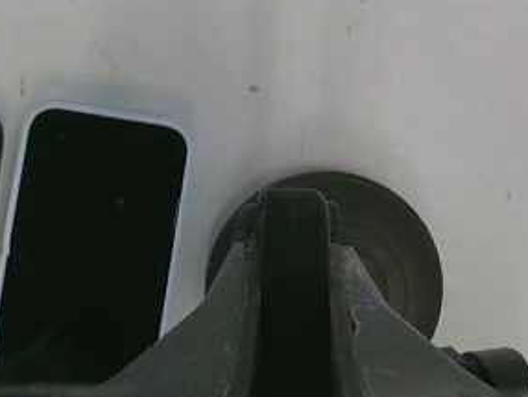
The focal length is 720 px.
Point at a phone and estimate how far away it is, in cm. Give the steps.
Pixel: (76, 307)
Edges: (8, 240), (170, 268)
Span in the image = sqrt((170 - 8)^2 + (268 - 240)^2) = 164 px
Actual span: about 7.1 cm
Distance = focal length * actual span / span in the image = 720 * 7.1 / 164 = 31.2 cm
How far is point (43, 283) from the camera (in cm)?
31.5
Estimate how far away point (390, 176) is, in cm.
36.5
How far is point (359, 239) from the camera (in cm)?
34.5
